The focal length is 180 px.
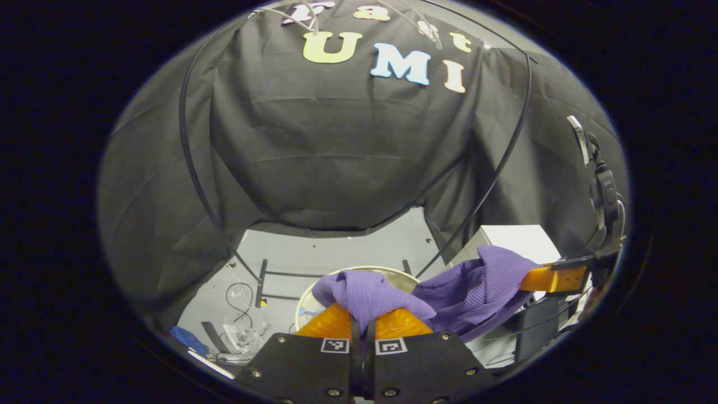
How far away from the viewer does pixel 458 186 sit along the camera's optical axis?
3.871ft

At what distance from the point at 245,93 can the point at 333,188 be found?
0.794 m

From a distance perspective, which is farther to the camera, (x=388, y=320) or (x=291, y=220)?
(x=291, y=220)

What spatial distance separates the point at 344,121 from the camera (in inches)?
31.56

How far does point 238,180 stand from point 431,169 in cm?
120.7

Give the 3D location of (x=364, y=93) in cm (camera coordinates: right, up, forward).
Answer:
(2.2, 63.9, 73.2)

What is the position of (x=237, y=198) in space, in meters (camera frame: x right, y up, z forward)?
(-0.720, 0.047, 0.866)

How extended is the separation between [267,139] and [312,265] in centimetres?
77.8

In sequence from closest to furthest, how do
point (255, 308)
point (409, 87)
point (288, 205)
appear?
point (255, 308) < point (409, 87) < point (288, 205)

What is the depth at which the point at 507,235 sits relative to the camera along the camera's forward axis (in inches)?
16.31

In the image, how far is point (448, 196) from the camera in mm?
1240

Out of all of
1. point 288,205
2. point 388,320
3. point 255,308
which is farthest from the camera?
point 288,205

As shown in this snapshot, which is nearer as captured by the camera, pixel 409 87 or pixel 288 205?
pixel 409 87

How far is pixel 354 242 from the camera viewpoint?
1.039 meters

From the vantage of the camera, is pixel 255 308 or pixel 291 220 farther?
pixel 291 220

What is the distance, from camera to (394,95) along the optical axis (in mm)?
758

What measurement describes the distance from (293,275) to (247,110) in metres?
0.983

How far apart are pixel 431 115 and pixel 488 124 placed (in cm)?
40.1

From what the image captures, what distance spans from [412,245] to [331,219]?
1.806ft

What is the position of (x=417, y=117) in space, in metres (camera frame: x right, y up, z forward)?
(0.317, 0.558, 0.851)

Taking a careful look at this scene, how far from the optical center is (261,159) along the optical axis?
0.812 m

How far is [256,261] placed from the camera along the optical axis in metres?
0.811

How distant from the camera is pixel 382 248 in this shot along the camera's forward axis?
1.035 m
